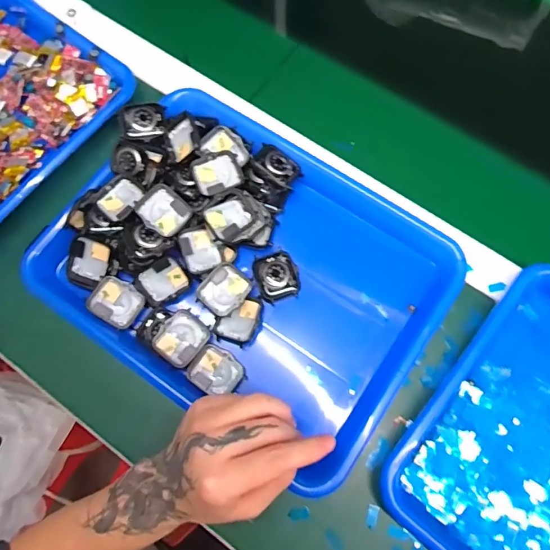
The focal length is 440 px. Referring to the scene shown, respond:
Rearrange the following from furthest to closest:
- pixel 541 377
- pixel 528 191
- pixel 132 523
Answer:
pixel 528 191 > pixel 541 377 > pixel 132 523

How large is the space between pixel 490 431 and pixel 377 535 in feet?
0.408

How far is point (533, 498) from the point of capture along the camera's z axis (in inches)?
13.83

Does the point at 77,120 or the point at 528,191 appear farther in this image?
the point at 528,191

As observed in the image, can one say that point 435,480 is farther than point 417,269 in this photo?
No

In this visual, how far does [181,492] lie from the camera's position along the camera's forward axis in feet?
0.977

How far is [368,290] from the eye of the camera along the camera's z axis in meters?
0.410

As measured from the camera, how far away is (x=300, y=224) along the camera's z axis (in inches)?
16.53

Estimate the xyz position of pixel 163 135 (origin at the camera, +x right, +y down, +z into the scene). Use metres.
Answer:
(-0.107, -0.133, 0.424)

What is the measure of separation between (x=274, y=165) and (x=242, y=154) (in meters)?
0.032

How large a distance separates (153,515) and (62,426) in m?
0.358

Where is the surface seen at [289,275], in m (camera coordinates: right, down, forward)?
(0.013, 0.001, 0.400)

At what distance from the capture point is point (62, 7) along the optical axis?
0.494 meters

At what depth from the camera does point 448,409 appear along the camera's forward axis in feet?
1.215

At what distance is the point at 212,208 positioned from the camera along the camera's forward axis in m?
0.393

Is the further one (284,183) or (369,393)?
(284,183)

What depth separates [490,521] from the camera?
34.7 centimetres

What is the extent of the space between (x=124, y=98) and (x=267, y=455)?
1.193ft

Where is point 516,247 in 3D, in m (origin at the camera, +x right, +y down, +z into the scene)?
(0.343, -0.039, 0.630)

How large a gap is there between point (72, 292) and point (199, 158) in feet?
0.546

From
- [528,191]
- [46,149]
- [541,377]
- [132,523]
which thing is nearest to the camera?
[132,523]

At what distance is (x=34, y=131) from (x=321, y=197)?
0.986ft

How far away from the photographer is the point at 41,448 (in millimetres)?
597
